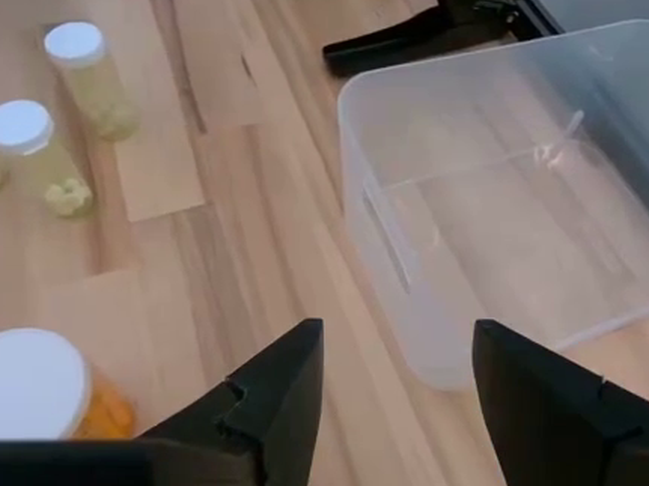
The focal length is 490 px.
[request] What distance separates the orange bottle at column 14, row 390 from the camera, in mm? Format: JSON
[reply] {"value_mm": 161}
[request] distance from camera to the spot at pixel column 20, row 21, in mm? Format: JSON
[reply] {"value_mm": 347}
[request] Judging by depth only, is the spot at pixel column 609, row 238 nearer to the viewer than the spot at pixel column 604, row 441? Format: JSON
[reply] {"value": false}
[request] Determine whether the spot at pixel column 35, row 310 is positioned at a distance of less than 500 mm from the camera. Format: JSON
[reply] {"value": true}
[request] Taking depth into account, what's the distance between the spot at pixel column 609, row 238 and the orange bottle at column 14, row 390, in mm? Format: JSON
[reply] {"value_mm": 293}
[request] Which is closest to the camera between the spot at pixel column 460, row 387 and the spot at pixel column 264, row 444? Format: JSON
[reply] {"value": "spot at pixel column 264, row 444"}
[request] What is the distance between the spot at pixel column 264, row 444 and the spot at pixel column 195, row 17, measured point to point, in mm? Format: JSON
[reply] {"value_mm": 360}
